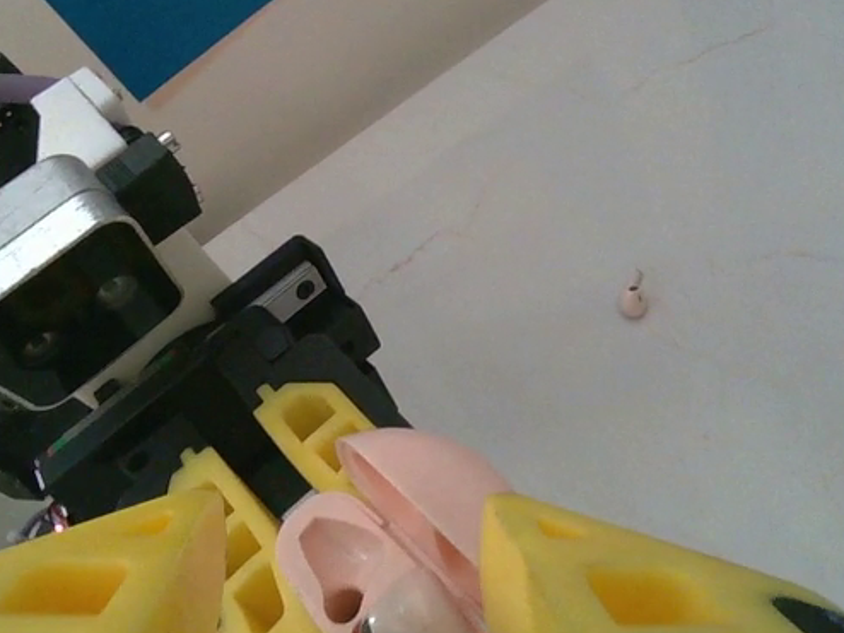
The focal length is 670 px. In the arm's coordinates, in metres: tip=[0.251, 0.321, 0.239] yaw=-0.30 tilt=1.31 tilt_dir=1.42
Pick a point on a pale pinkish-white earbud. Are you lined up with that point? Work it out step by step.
Pale pinkish-white earbud: pixel (412, 623)
Spot straight below the gripper: (443, 595)
Offset right in the image ≈ -0.005 m
Offset up in the image ≈ -0.005 m
Image right, in the arm's axes = (cos(yaw), sin(yaw)) = (cos(-0.30), sin(-0.30)) = (0.955, -0.296)
Image up, in the arm's axes = (-sin(yaw), cos(yaw)) = (0.296, 0.955)
Move = offset right · image right + offset up · image up = -0.005 · (0.955, -0.296) + (-0.005) · (0.296, 0.955) = (-0.006, -0.003) m
New position = tip + move = (0.251, 0.321) + (-0.006, -0.003) = (0.245, 0.318) m
Length of the move = √((-0.006)² + (-0.003)²) = 0.007 m
Lined up (within 0.02 m)? 0.007 < 0.02, so yes
